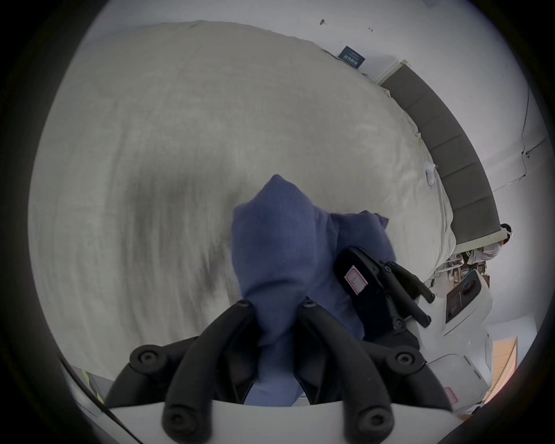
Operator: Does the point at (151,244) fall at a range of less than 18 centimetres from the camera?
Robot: yes
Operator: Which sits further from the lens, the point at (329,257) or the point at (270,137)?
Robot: the point at (270,137)
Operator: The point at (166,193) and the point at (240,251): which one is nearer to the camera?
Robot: the point at (240,251)
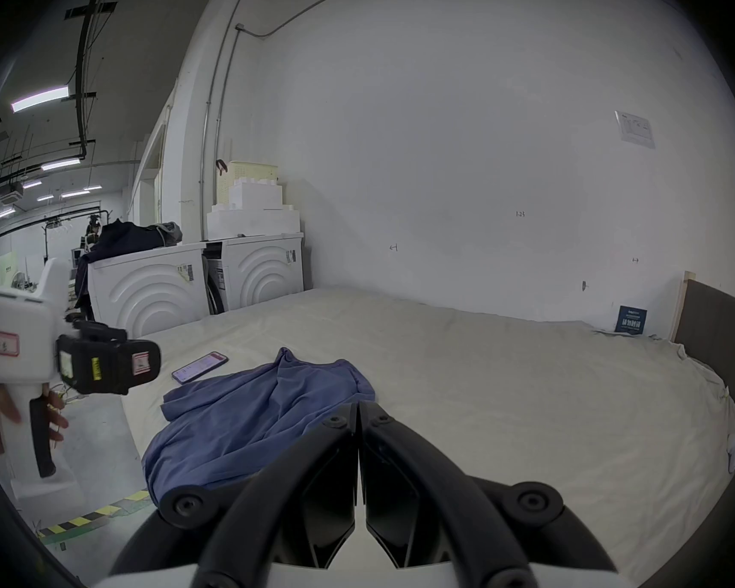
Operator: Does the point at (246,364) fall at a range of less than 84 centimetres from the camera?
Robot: yes
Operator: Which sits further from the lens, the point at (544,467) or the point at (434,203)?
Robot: the point at (434,203)
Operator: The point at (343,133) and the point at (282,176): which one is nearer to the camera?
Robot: the point at (343,133)
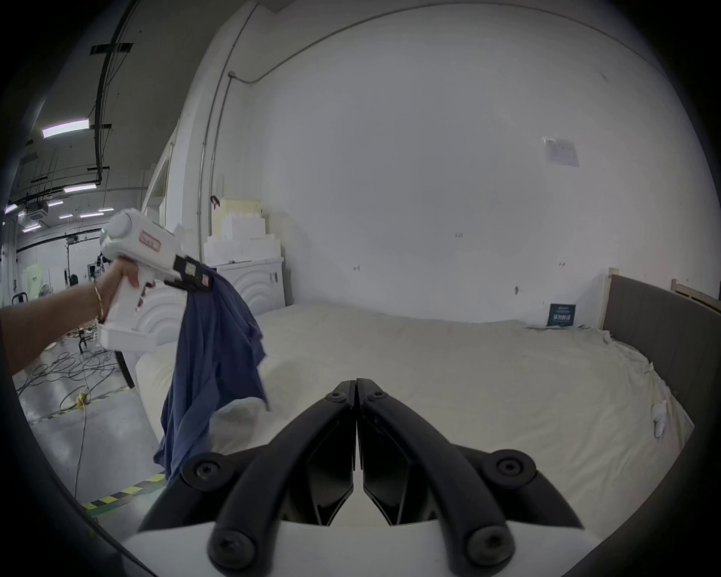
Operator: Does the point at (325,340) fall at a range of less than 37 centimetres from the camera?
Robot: no
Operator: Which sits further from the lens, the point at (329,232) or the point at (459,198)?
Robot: the point at (329,232)
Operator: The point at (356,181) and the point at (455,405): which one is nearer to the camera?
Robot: the point at (455,405)
